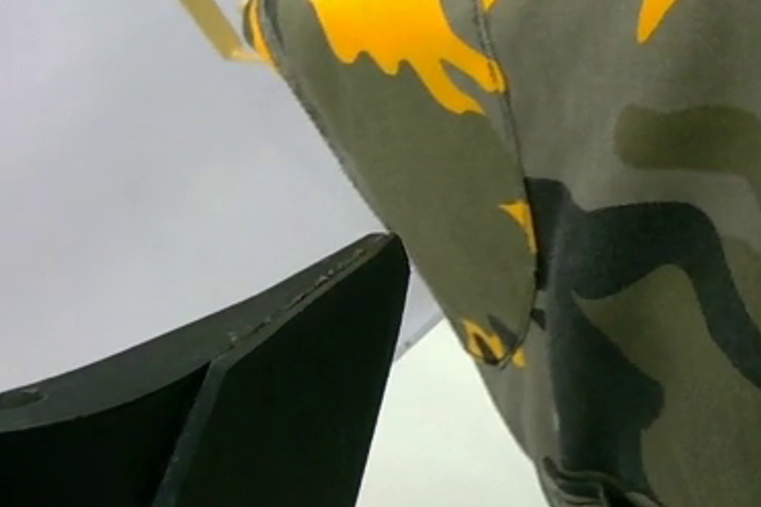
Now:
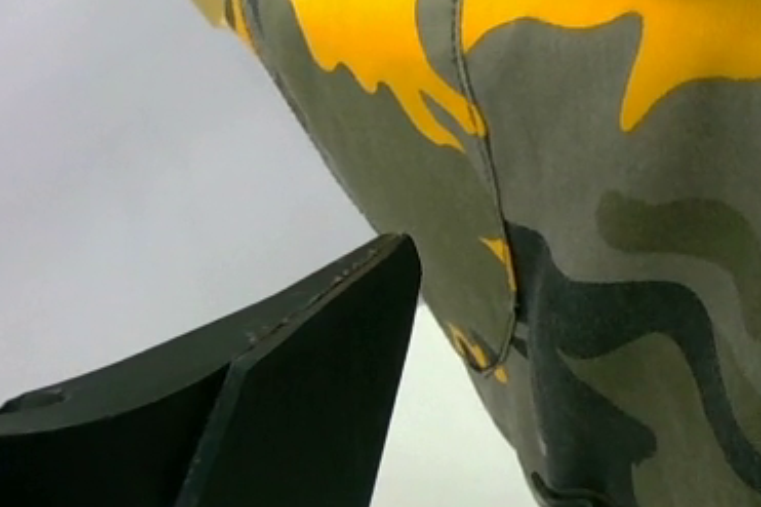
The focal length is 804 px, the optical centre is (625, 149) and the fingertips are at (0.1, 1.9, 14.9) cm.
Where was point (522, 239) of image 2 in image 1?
[542, 193]
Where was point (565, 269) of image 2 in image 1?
[583, 203]
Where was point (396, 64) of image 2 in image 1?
[418, 38]
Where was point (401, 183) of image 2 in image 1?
[421, 165]
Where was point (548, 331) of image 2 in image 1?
[564, 275]
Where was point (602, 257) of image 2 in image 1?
[617, 178]
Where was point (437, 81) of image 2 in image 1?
[459, 44]
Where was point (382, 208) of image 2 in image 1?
[400, 198]
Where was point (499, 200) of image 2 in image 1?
[519, 156]
